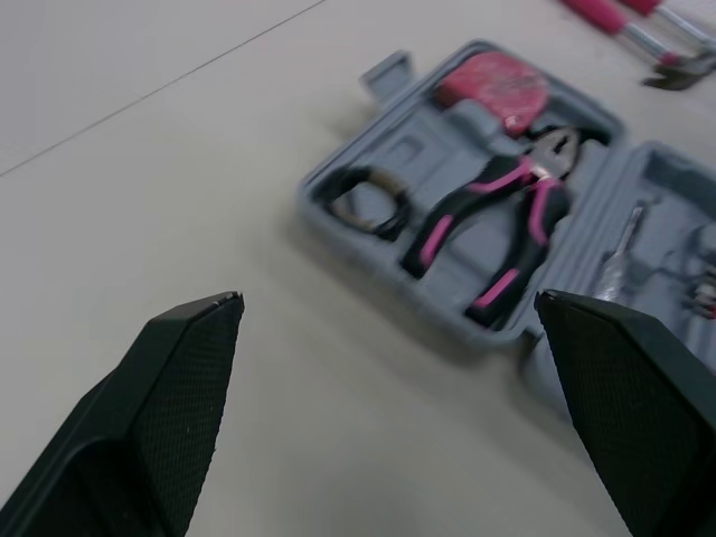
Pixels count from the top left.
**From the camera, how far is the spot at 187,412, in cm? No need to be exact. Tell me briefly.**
The camera is separated from the spot at 187,412 by 7 cm.

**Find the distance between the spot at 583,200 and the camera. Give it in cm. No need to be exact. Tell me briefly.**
Looking through the camera, the spot at 583,200 is about 24 cm away.

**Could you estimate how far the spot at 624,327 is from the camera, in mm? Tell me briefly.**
In camera coordinates, the spot at 624,327 has a depth of 71 mm.

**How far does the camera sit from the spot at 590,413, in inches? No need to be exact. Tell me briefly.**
Along the camera's viewing axis, the spot at 590,413 is 3 in out.

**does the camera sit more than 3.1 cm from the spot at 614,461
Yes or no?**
Yes.

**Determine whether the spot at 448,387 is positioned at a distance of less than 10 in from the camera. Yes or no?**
Yes.

